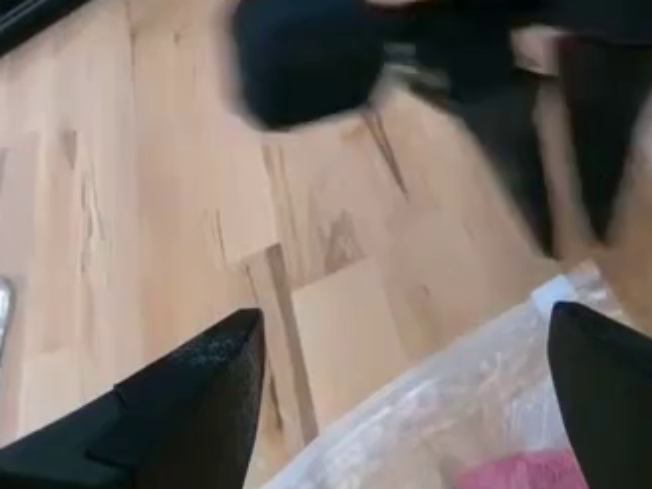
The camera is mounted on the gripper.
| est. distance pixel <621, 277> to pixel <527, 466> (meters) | 0.08 |
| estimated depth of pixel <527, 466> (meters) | 0.24 |
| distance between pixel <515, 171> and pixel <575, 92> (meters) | 0.03 |
